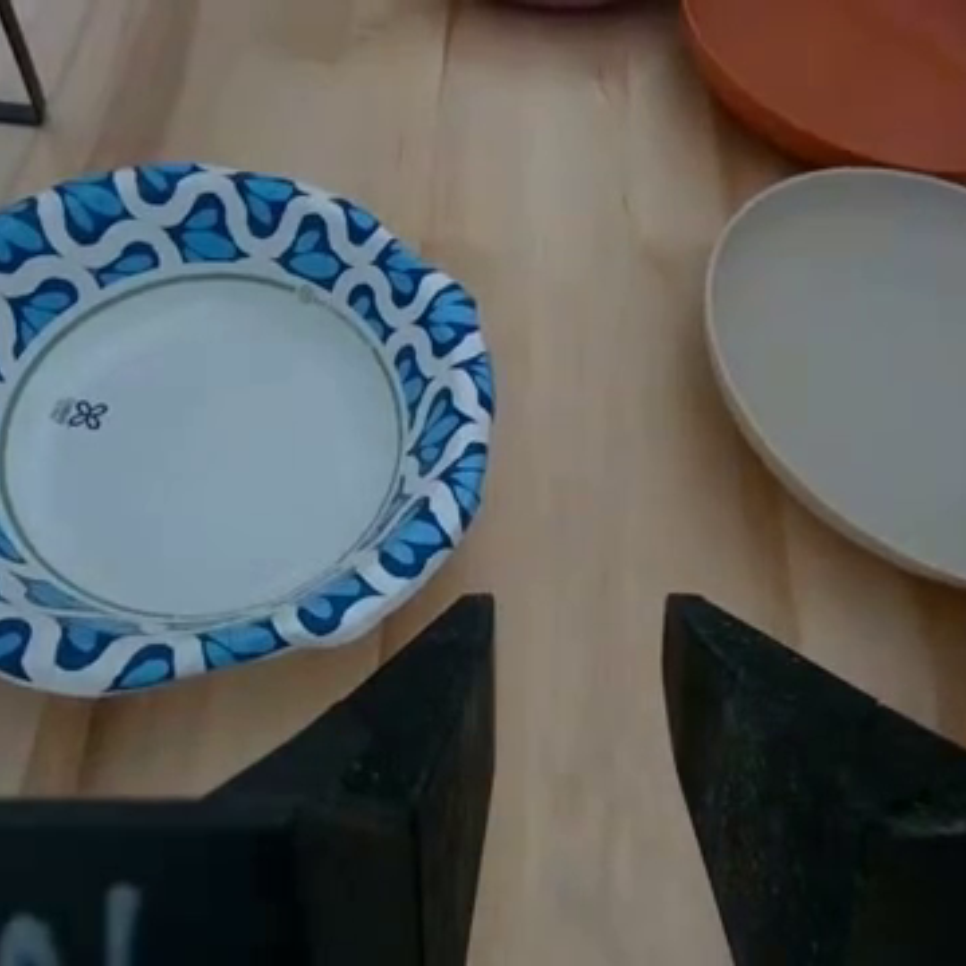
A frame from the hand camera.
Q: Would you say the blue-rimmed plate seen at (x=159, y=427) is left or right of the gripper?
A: Left
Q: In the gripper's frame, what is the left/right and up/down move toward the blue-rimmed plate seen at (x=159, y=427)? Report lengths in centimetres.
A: 13.0 cm to the left, 2.4 cm down
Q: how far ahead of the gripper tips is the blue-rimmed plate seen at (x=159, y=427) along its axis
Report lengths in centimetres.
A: 18.6 cm
